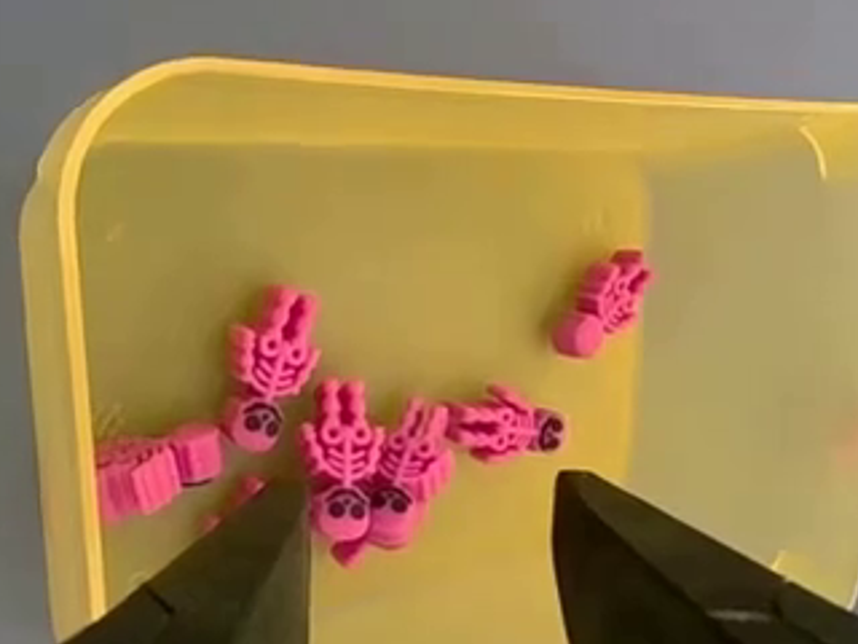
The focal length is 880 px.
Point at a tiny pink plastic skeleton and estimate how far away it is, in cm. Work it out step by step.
Location: (339, 438)
Opposite edges: (324, 534), (351, 383)
Apparent span = sqrt((351 - 324)^2 + (534 - 383)^2) = 153 px
True span: about 3.3 cm
Distance from the camera = focal length * true span / apparent span = 880 * 3.3 / 153 = 19.0 cm
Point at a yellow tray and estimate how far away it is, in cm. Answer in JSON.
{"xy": [424, 197], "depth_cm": 20.2}
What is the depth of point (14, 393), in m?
0.166
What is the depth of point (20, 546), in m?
0.172
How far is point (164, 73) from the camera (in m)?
0.102
